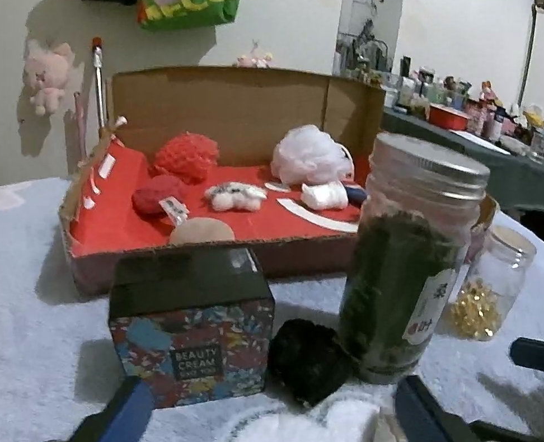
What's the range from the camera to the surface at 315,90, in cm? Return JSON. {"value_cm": 44.4}
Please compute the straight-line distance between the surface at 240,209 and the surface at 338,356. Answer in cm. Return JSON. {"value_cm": 20.6}
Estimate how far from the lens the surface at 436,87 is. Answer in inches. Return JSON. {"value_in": 54.7}
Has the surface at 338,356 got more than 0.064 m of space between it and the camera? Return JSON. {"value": true}
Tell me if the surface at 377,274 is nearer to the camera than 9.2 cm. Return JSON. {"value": false}
